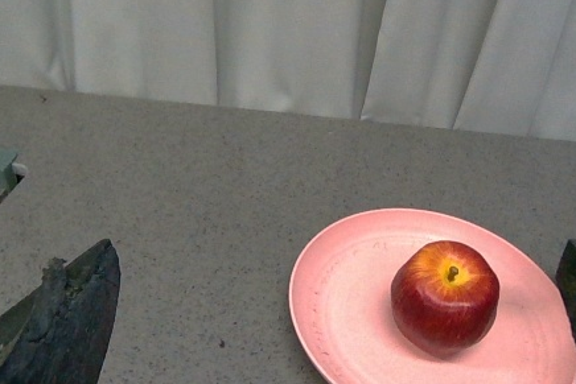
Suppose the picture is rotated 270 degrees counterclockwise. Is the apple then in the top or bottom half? Bottom
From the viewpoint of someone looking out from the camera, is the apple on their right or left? Right
